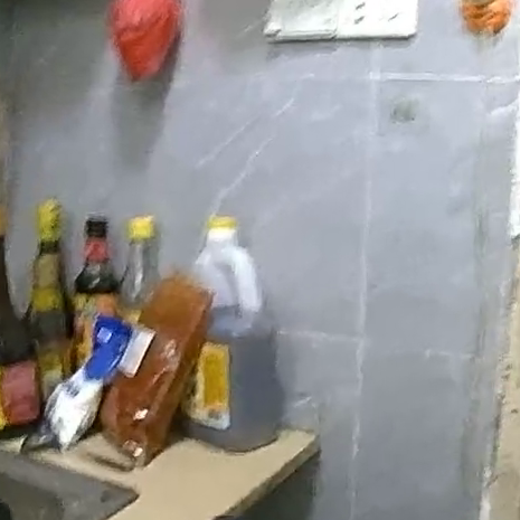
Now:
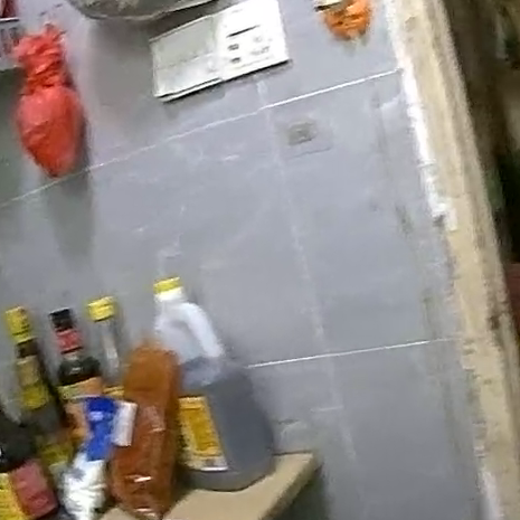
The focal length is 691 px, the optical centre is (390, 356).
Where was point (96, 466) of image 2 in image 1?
[93, 387]
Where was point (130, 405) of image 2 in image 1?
[147, 334]
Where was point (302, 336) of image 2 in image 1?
[342, 314]
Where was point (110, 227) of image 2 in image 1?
[173, 148]
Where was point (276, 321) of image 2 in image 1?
[319, 292]
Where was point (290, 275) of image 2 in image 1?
[347, 250]
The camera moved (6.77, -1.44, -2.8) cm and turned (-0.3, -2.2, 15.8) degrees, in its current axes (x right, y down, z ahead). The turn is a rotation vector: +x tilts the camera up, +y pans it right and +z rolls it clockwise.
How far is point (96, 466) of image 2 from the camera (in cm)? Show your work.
Match in image 1: (93, 387)
Lens distortion: too large to triangulate
Estimated depth ~ 78.1 cm
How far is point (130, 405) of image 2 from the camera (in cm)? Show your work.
Match in image 1: (147, 334)
Lens distortion: too large to triangulate
Estimated depth ~ 76.1 cm
